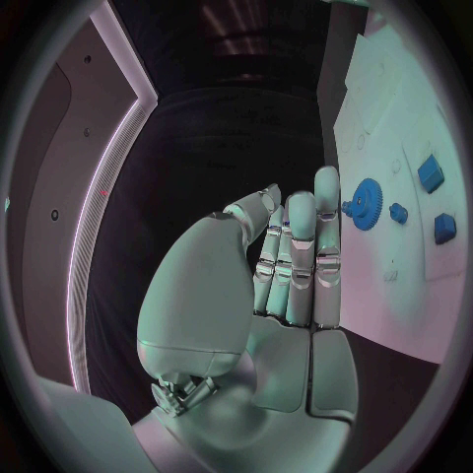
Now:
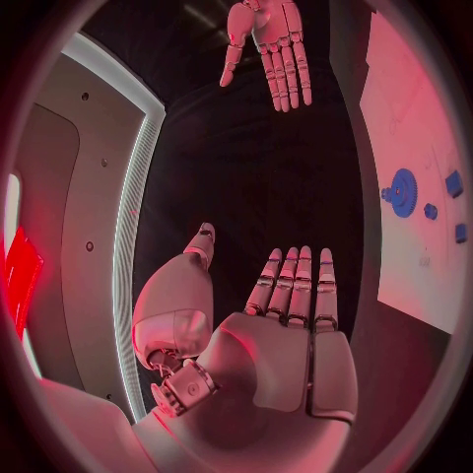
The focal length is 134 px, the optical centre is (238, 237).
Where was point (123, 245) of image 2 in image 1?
[87, 224]
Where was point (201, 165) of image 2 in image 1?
[178, 162]
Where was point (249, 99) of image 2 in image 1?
[237, 112]
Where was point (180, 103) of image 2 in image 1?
[173, 99]
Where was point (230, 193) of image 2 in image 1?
[199, 196]
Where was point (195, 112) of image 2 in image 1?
[184, 111]
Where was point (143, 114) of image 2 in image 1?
[135, 97]
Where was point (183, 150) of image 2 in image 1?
[164, 144]
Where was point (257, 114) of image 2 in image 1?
[241, 128]
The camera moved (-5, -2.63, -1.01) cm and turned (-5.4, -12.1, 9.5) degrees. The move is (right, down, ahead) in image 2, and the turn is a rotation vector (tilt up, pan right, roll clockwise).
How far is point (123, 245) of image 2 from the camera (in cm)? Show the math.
Match in image 1: (87, 224)
Lens distortion: too large to triangulate
Depth by eye ≈ 94.7 cm
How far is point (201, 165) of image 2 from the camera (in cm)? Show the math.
Match in image 1: (178, 162)
Lens distortion: too large to triangulate
Depth by eye ≈ 86.2 cm
